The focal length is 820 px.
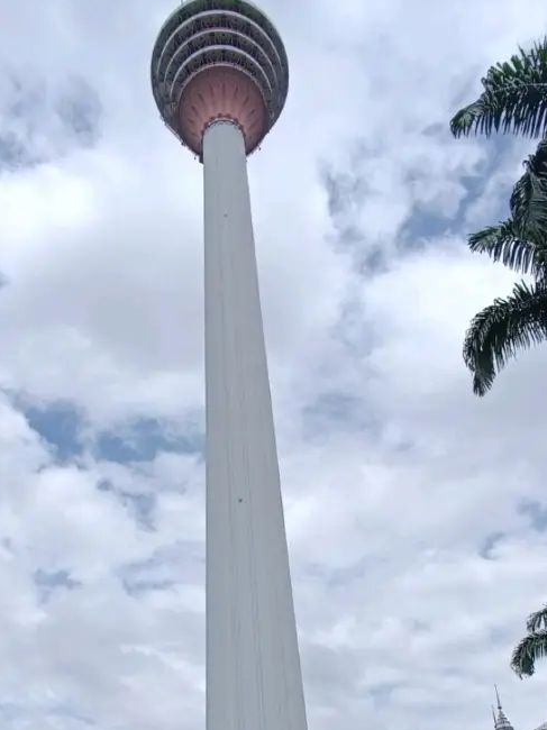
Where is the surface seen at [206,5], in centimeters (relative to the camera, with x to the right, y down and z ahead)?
(-423, -2261, 5059)

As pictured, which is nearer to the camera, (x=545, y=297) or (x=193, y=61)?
(x=545, y=297)

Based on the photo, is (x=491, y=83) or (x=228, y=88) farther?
(x=228, y=88)

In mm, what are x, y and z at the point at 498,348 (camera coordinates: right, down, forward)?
(5442, -403, 20035)

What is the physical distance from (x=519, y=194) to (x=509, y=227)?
82 centimetres

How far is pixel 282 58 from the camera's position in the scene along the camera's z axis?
5406cm

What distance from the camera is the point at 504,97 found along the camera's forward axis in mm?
19400

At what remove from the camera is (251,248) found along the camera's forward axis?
141 feet

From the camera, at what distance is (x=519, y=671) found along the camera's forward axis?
34.6 metres

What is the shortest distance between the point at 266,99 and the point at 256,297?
17350 millimetres

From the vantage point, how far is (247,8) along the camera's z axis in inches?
2020

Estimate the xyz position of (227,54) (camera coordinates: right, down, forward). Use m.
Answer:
(-2.84, -19.19, 49.91)

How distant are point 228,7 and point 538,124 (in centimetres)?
3640

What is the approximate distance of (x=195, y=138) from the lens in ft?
165

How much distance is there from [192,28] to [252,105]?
6.03 meters

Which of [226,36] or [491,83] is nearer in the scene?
[491,83]

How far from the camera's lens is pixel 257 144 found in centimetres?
5248

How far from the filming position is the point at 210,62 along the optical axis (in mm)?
49711

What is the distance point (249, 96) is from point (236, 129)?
13.9ft

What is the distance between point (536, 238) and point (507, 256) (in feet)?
7.61

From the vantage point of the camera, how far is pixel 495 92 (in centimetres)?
1944
